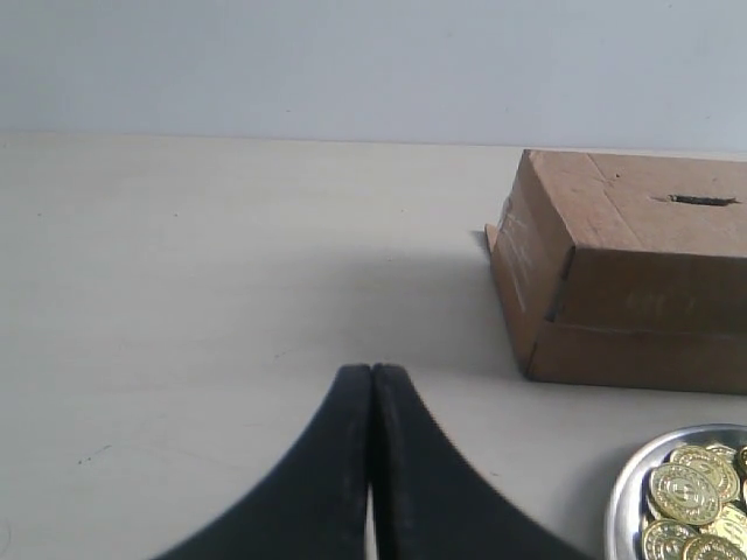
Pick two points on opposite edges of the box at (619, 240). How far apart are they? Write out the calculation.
True size ≈ 16.3 cm
Edges: (611, 385), (625, 155)
Apparent size = √((625 − 611)² + (385 − 155)²) = 230 px
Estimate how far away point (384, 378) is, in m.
0.108
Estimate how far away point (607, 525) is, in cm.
28.0
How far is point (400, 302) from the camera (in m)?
0.431
